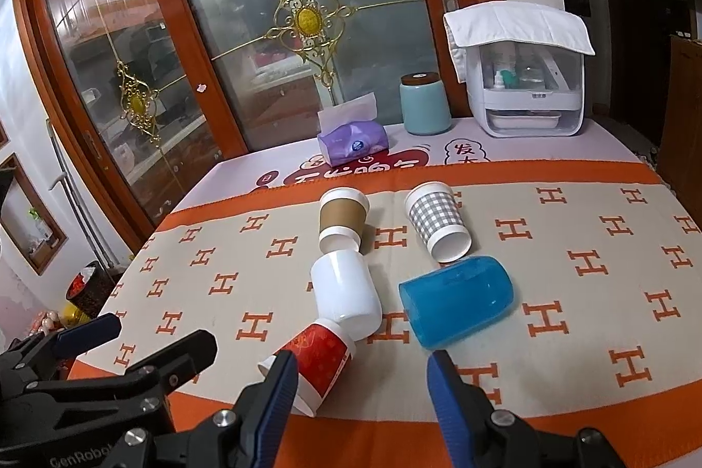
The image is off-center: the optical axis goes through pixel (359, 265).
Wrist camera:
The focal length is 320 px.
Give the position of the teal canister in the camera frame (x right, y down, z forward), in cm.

(13.9, -36.2, 61.3)

